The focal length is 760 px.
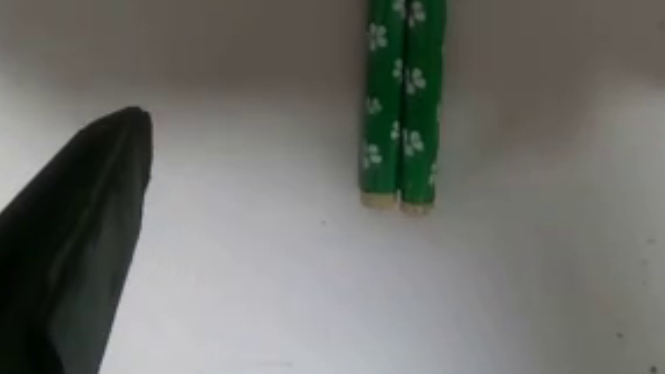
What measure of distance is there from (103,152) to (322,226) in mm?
57

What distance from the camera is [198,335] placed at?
166 millimetres

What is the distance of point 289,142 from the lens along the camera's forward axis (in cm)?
14.9

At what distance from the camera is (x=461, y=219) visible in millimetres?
152

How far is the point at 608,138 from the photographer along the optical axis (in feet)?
0.469

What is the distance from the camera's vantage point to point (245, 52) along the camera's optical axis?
0.144 m

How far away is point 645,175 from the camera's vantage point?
14.5cm

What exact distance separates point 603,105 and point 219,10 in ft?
0.245

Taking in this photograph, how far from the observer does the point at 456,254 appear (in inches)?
6.06

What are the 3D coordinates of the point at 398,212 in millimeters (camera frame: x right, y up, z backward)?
(14, -5, -153)

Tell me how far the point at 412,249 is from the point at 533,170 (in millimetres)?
29

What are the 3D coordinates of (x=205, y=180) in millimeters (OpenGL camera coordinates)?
(-25, 2, -153)

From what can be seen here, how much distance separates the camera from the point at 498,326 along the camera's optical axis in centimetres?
15.9

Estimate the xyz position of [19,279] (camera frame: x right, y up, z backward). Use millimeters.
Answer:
(-34, -10, -86)

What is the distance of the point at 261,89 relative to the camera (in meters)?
0.147

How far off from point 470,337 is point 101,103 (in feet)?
0.293

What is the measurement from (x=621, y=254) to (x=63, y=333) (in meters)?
0.109

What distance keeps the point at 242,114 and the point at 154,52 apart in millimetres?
20
